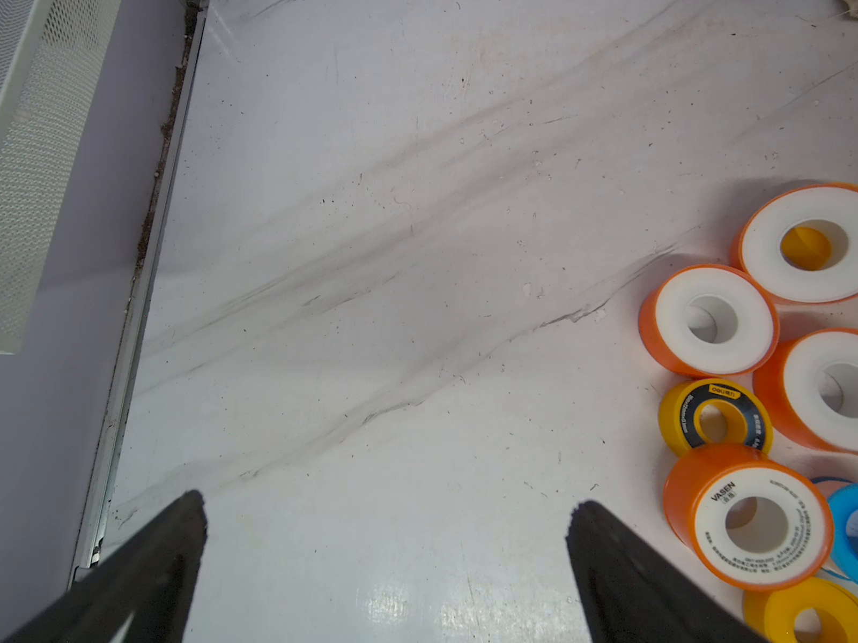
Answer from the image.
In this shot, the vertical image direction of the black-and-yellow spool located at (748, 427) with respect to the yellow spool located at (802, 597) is up.
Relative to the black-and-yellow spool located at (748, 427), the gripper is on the left.
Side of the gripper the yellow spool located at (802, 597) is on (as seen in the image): right
